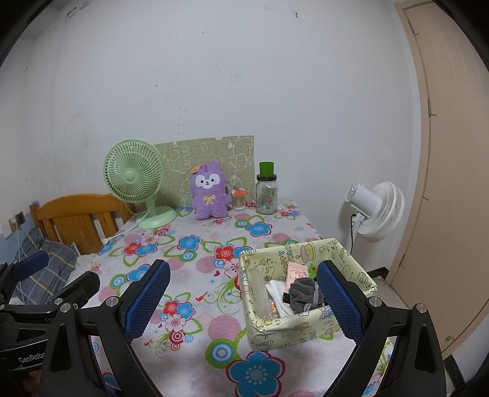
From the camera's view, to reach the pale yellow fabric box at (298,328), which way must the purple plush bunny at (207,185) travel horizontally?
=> right
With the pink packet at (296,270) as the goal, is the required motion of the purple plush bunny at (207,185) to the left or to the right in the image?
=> right
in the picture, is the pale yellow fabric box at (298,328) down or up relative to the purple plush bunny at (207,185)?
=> down
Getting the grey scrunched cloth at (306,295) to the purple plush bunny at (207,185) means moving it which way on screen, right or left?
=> left
